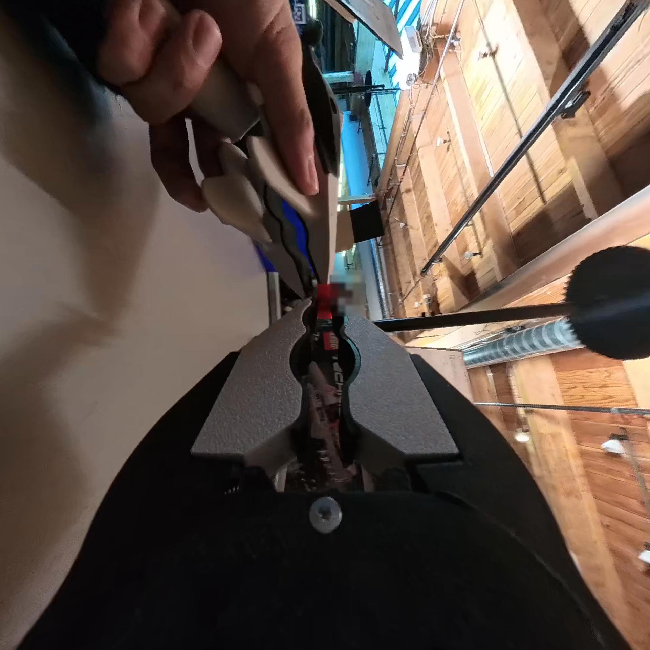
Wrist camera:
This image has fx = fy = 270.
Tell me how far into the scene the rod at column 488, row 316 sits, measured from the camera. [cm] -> around 97.1 centimeters
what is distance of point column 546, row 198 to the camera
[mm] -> around 3002 millimeters
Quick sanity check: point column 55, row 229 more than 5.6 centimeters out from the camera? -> yep
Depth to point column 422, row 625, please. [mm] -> around 38 millimeters
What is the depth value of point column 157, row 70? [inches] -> around 4.2 inches
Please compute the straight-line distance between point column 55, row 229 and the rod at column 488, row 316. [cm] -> around 110.4 centimeters
